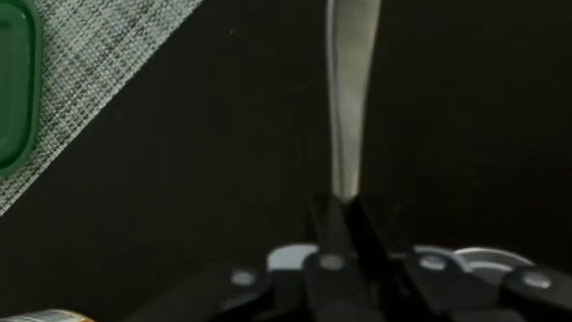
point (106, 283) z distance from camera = 27.1cm
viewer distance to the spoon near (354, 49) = 17.1cm
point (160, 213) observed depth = 26.6cm
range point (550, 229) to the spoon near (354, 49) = 10.1cm
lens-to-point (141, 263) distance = 26.7cm
